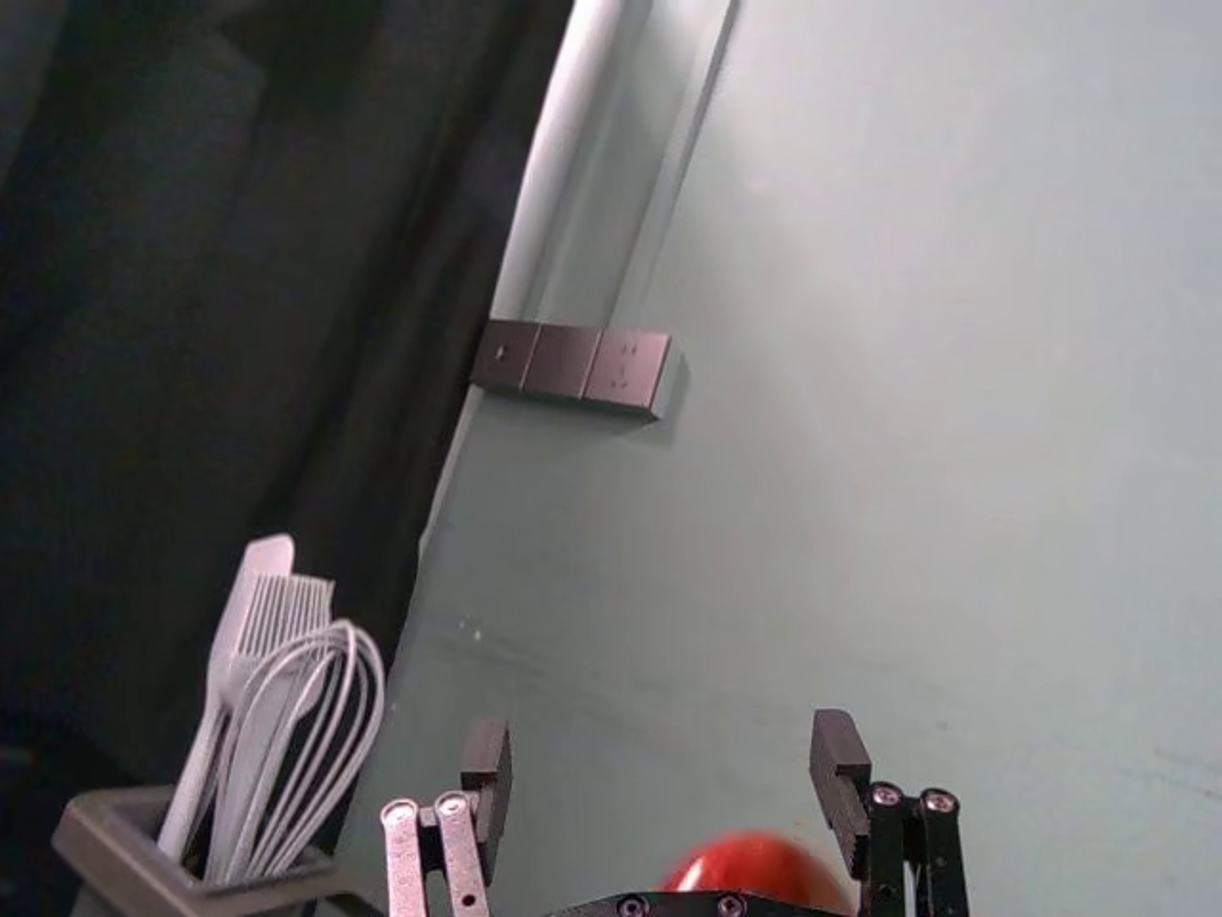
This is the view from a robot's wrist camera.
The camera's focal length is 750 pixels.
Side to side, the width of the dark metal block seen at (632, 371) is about 0.093 metres.
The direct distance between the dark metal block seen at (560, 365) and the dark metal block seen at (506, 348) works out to 0.089 metres.
